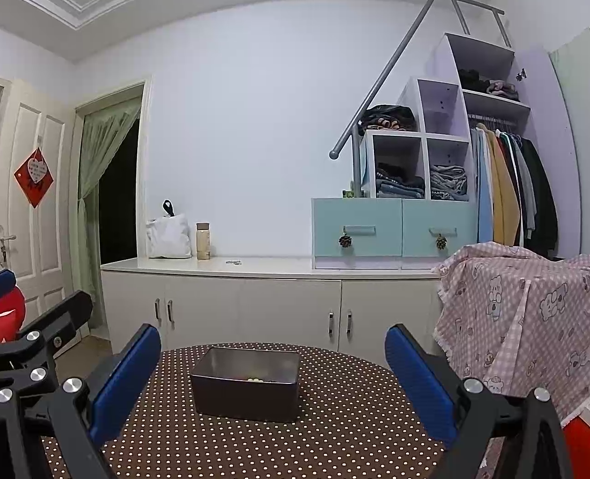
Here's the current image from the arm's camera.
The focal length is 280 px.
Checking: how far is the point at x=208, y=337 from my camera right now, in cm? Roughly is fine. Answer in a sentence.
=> The point at x=208, y=337 lies at roughly 110 cm from the camera.
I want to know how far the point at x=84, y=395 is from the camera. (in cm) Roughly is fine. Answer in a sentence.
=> The point at x=84, y=395 is at a depth of 6 cm.
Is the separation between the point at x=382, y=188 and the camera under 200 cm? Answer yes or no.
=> yes
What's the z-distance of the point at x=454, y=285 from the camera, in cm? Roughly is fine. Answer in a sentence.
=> The z-distance from the camera to the point at x=454, y=285 is 94 cm.
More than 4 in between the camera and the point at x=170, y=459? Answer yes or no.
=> yes
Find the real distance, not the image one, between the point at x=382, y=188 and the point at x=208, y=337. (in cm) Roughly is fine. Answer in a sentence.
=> Measured in 3D, the distance from the point at x=382, y=188 to the point at x=208, y=337 is 95 cm.
